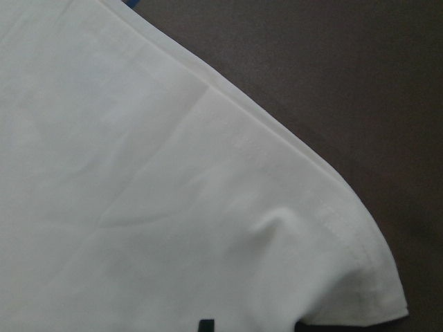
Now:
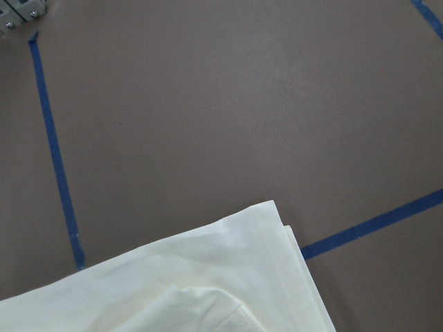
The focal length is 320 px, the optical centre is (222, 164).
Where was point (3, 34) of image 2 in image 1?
out of view
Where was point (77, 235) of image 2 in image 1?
out of view
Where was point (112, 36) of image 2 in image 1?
out of view
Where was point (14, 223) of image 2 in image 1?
out of view
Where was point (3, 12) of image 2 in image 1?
out of view
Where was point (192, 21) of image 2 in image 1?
out of view
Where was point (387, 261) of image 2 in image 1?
out of view
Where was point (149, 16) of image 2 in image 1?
out of view
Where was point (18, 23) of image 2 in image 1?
out of view
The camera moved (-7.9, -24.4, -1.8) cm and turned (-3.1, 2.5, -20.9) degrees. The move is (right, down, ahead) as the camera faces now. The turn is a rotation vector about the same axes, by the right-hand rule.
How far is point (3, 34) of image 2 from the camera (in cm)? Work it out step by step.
Same point in image 1: out of view, so can't triangulate
Depth by eye ~ 39.9 cm
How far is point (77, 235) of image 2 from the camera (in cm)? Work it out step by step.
Same point in image 1: out of view, so can't triangulate
Depth by eye ~ 29.9 cm
